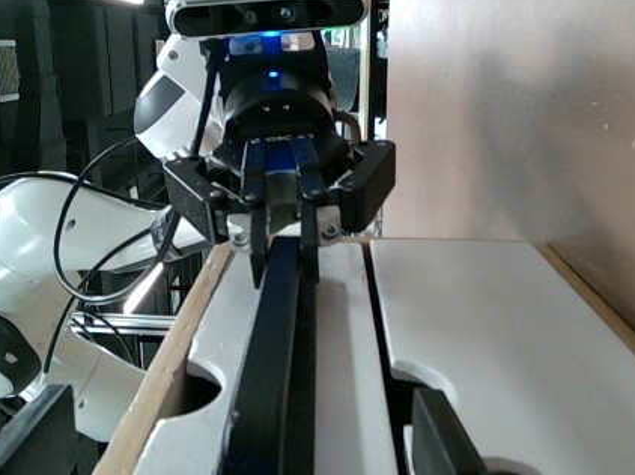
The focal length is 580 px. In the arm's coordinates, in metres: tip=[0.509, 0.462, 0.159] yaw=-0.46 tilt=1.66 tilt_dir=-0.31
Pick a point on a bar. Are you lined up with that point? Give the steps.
Bar: at (271, 353)
Spot straight below the gripper: (287, 402)
Offset right in the image ≈ 0.015 m, ignoring height (the point only appears left of the landing spot because of the viewpoint)
Offset up in the image ≈ -0.007 m, ignoring height (the point only appears above the landing spot because of the viewpoint)
Image right, in the arm's axes = (cos(yaw), sin(yaw)) = (cos(-0.46), sin(-0.46)) = (0.896, -0.444)
Image up, in the arm's axes = (-sin(yaw), cos(yaw)) = (0.444, 0.896)
Move = offset right · image right + offset up · image up = 0.015 · (0.896, -0.444) + (-0.007) · (0.444, 0.896) = (0.010, -0.013) m
New position = tip + move = (0.509, 0.462) + (0.010, -0.013) = (0.519, 0.449) m
Length of the move = √(0.010² + (-0.013)²) = 0.016 m
Lined up (within 0.02 m)? 0.016 < 0.02, so yes
